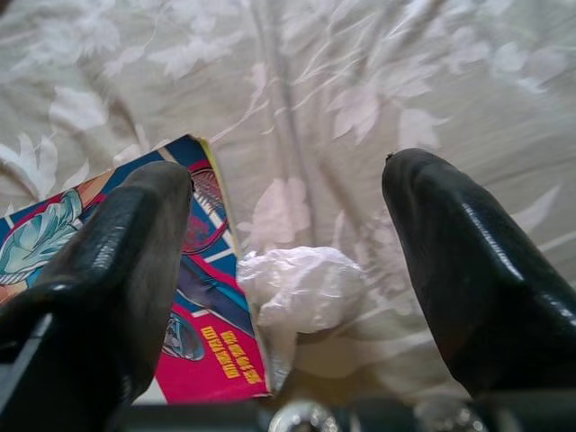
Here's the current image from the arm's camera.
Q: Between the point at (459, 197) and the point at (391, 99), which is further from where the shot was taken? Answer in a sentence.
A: Seen from the camera, of the point at (391, 99) and the point at (459, 197) the further one is the point at (391, 99).
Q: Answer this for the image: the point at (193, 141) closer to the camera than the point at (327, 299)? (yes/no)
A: No
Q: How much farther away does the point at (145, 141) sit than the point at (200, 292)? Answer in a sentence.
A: Depth-wise, the point at (145, 141) exceeds the point at (200, 292) by 0.058 m.
